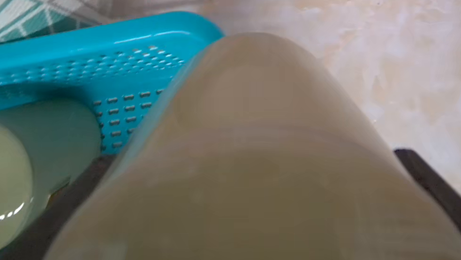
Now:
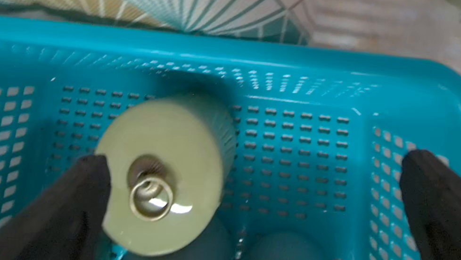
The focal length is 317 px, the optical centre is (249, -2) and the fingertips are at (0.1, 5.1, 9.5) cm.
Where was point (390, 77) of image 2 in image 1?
[151, 36]
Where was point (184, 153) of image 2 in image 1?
out of view
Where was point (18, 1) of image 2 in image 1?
out of view
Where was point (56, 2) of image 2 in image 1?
out of view
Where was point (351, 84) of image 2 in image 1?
[140, 53]
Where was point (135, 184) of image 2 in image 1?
out of view
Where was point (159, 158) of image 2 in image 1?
out of view
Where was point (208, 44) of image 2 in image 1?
out of view
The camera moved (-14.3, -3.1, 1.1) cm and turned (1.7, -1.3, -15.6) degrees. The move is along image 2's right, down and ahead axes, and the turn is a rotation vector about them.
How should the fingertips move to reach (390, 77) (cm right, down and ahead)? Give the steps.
Match in image 1: (151, 36)
Lens distortion: small
Without the rotation = (151, 36) rotated by (-1.7, 1.3, 15.6) degrees = (151, 18)
Parallax in x = 151 - 390 = -239 px
Pixels from centre = 151 - 249 = -98 px
Depth = (focal length · move right - pixels from centre · move ahead) / parallax = (317 · (-14.3) - (-98) · 1.1) / (-239) = (-4533.1 - (-107.8)) / (-239) = -4425.3 / (-239) = 18.5 cm
Right of the camera ≈ 8.2 cm
Down from the camera ≈ 4.3 cm
From the fingertips = (right, down, depth) - fingertips = (8.2, 4.3, 18.5) - (0.1, 5.1, 9.5) = (8.1, -0.8, 9.0) cm
Is that point where the fingertips would close? no
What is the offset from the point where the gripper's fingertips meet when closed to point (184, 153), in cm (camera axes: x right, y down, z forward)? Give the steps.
Match in image 1: out of view, so can't triangulate
Estimated depth ≈ 18.4 cm
Right of the camera ≈ -3.8 cm
Down from the camera ≈ 8.4 cm
From the fingertips = (right, down, depth) - fingertips = (-3.8, 8.4, 18.4) - (0.1, 5.1, 9.5) = (-3.9, 3.3, 8.9) cm
Is that point where the fingertips would close? no
